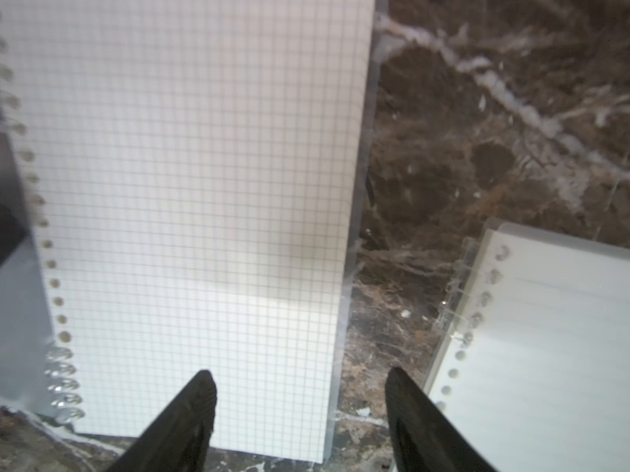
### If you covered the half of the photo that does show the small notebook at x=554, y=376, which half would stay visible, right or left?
left

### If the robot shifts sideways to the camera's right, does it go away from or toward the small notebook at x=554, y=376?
toward

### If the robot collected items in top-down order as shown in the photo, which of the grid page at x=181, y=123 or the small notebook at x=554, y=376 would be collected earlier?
the grid page

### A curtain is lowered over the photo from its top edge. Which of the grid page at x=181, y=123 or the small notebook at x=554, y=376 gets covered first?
the grid page

